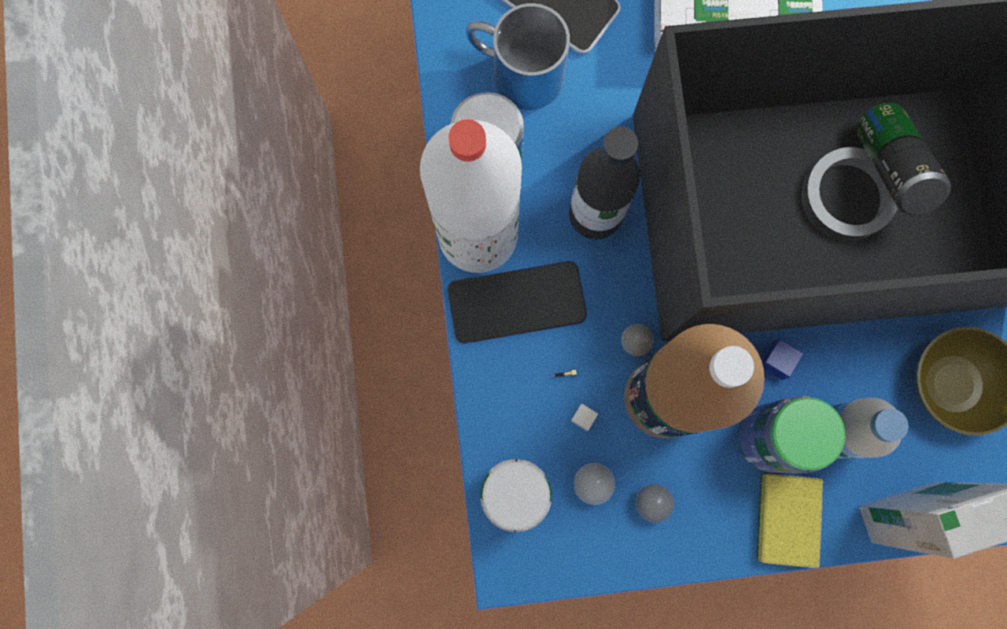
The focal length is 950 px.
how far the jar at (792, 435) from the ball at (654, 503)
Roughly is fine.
Approximately 6 inches.
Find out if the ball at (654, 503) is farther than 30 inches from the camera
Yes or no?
Yes
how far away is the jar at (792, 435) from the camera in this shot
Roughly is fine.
Estimated at 35 inches.
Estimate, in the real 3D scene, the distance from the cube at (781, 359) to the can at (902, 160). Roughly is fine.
They're about 9 inches apart.
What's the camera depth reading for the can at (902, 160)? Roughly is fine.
38 inches or so.
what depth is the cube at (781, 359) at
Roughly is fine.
40 inches or so.
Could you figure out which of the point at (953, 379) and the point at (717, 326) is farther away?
the point at (953, 379)
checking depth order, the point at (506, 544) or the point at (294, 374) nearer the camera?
Should be the point at (506, 544).
